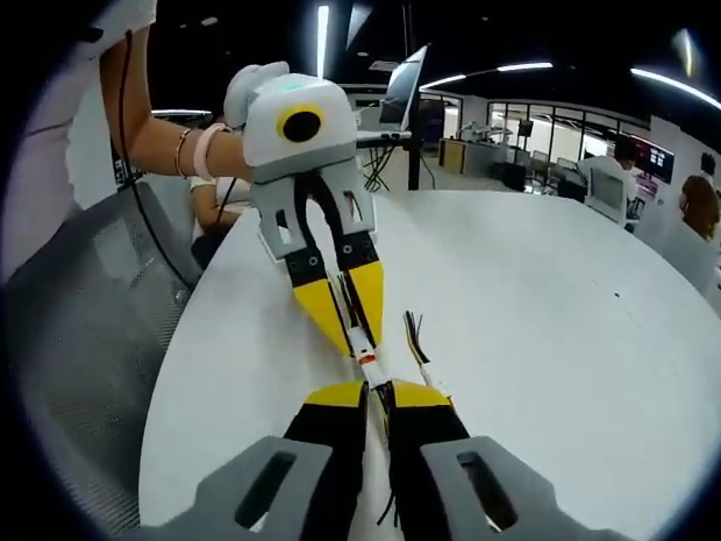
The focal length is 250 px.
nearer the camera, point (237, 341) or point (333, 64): point (237, 341)
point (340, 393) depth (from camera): 3.8 inches
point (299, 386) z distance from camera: 6.6 inches
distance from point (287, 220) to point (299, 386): 4.8 inches
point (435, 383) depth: 6.4 inches
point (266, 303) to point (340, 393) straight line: 7.1 inches
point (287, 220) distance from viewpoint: 6.0 inches
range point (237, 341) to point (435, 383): 7.0 inches
